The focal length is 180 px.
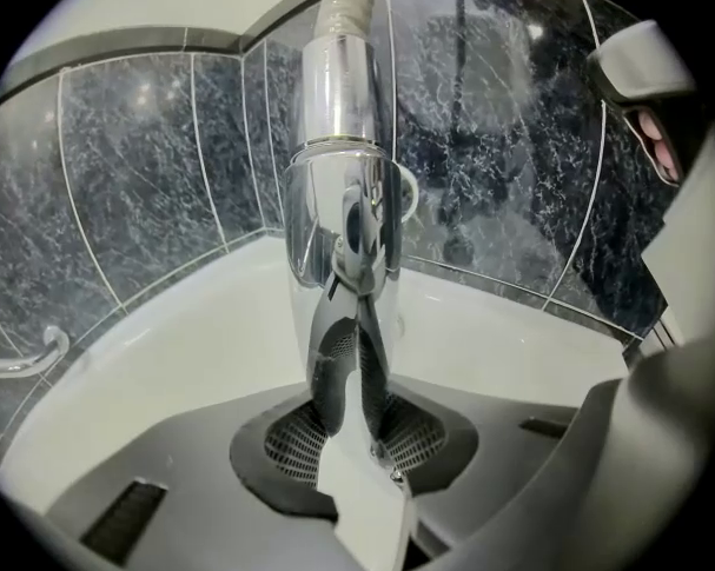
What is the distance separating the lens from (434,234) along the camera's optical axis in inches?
8.63

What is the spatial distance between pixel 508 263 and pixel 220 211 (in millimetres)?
486

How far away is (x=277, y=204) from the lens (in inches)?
13.08

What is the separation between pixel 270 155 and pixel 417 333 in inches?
15.32

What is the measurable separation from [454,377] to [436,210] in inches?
7.49

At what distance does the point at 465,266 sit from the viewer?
0.717 feet

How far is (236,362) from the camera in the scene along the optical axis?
169 mm

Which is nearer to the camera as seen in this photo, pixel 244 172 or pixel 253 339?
pixel 253 339

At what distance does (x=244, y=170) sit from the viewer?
0.299 m

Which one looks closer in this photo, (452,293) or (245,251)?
(452,293)

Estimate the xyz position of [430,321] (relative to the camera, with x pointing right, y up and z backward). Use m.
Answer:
(0.088, -0.044, -0.206)

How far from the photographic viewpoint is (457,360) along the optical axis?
16.9 centimetres

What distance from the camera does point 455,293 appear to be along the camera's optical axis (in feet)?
0.739

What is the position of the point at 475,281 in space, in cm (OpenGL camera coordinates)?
(16.1, 0.5, -22.1)

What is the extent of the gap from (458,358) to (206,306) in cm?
34.6

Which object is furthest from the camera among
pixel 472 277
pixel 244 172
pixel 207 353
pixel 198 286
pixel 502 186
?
pixel 244 172

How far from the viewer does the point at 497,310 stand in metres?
0.198

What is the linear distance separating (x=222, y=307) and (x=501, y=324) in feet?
1.244

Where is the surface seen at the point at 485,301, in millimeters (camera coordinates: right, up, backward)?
(170, -21, -209)

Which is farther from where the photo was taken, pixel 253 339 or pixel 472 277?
pixel 472 277

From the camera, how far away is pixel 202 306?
0.723 ft

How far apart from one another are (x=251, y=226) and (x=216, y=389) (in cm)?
34.4

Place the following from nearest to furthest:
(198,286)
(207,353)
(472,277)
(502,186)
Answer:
1. (502,186)
2. (207,353)
3. (472,277)
4. (198,286)
